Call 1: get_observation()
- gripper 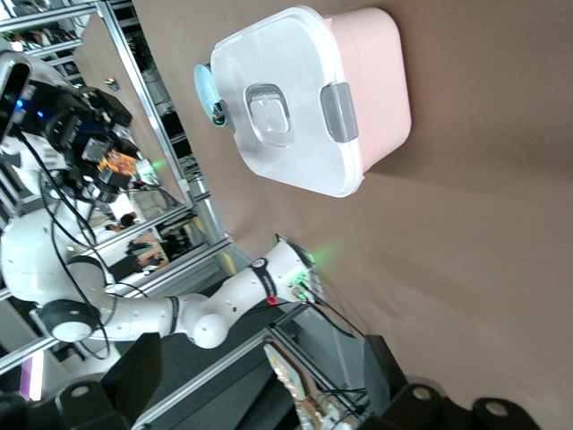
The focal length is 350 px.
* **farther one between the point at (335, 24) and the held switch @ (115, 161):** held switch @ (115, 161)
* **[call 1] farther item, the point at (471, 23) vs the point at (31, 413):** point at (471, 23)
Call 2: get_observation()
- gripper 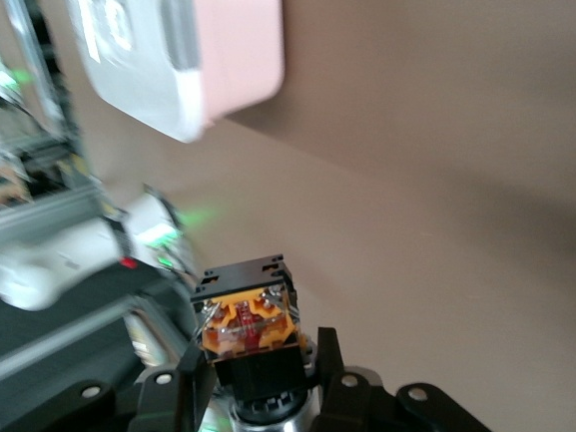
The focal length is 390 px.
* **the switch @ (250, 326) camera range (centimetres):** 12.9
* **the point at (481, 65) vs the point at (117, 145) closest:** point at (481, 65)
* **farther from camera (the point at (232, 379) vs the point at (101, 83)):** point at (101, 83)
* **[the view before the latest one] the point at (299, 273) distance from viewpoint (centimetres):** 106.9
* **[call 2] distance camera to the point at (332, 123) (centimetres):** 45.3
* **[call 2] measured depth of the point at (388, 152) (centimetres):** 40.7
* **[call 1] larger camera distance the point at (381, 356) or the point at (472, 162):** point at (472, 162)
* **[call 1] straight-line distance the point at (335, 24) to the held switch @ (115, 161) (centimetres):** 31.6
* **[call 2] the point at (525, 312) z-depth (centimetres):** 35.6
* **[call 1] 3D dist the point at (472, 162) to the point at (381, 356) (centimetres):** 40.5
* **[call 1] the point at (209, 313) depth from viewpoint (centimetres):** 93.9
